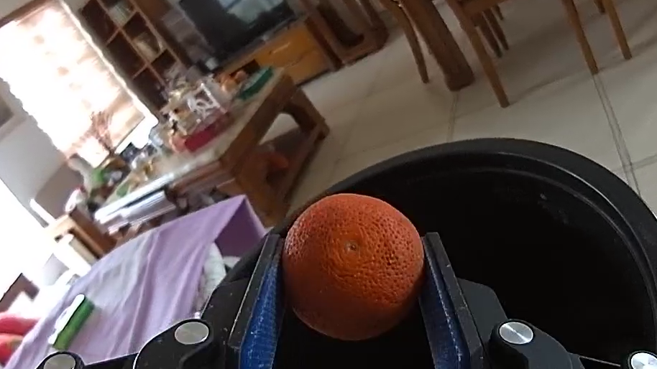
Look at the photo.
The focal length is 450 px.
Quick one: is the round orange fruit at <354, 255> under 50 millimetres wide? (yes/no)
Yes.
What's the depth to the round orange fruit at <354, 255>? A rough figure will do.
Roughly 4 inches.
